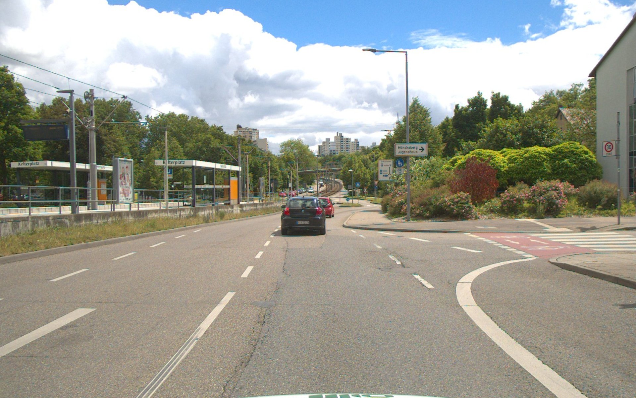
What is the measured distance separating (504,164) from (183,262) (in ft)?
95.7

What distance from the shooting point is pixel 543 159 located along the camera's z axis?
117 feet

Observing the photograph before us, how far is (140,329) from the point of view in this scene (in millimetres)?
6281

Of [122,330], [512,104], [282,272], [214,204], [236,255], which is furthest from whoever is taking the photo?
[512,104]

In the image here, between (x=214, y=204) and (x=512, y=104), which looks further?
(x=512, y=104)

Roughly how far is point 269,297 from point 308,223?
1133 cm

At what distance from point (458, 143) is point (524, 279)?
5243 cm

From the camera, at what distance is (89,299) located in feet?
26.0

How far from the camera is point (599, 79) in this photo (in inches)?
1839

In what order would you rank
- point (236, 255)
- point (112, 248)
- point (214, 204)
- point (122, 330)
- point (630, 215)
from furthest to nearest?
point (214, 204), point (630, 215), point (112, 248), point (236, 255), point (122, 330)

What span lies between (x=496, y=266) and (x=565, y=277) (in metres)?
1.86

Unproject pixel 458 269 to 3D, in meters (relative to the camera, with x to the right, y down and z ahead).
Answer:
(2.85, 1.47, 11.26)

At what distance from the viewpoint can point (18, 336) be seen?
5824 mm

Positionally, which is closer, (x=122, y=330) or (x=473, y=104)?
(x=122, y=330)

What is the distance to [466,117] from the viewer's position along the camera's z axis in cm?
6136

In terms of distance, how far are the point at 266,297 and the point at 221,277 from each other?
6.90 feet

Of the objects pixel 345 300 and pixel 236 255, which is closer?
pixel 345 300

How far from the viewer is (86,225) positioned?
19.5 metres

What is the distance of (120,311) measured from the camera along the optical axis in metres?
7.13

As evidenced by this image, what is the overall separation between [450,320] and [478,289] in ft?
7.79

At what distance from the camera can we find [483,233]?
20075 mm

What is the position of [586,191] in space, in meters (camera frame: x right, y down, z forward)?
(12.92, -0.22, 26.28)

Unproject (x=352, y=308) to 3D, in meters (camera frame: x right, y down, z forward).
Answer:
(0.41, 1.49, 7.42)
